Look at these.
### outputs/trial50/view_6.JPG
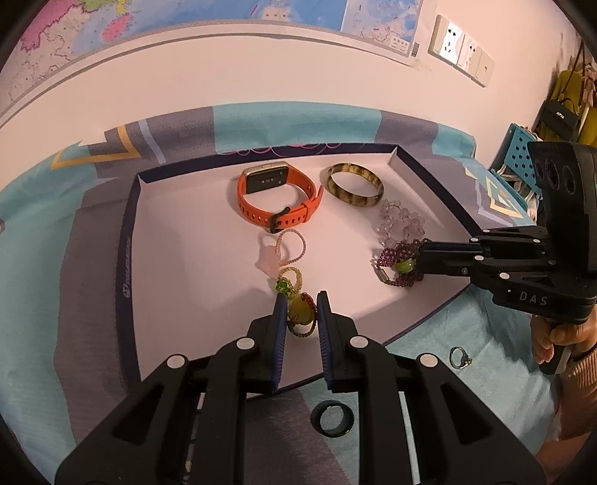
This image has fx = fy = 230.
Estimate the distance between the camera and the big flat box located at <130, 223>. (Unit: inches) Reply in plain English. Around 5.3 inches.
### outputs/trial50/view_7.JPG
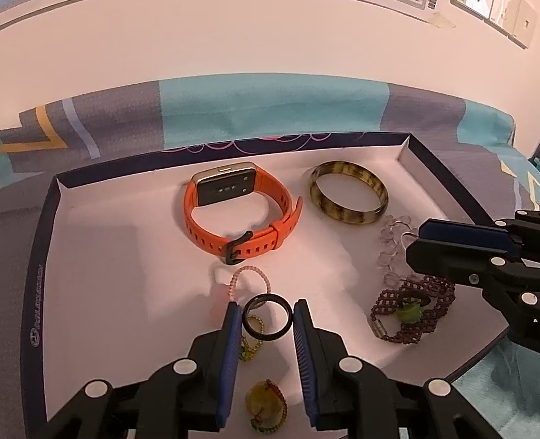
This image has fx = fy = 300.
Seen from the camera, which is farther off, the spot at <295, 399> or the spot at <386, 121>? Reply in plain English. The spot at <386, 121>, by depth.
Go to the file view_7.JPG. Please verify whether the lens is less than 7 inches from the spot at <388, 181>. Nope.
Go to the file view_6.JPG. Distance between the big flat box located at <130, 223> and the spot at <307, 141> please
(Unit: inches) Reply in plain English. Best guess: 9.8 inches.
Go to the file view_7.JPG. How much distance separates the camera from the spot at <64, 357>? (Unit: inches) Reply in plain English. Somewhere near 4.1 inches.
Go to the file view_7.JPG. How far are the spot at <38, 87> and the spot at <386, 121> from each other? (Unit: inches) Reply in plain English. Best guess: 15.3 inches.
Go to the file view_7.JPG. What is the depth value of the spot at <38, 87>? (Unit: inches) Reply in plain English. I'd estimate 7.6 inches.
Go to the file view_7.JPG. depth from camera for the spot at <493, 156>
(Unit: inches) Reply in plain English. 12.9 inches from the camera.
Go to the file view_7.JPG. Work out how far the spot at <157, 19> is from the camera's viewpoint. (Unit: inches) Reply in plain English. I'd estimate 7.9 inches.
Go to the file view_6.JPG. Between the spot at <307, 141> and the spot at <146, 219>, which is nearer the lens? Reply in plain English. The spot at <146, 219>.
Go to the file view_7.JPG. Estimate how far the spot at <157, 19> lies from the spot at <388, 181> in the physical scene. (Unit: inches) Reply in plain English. They're about 9.7 inches apart.
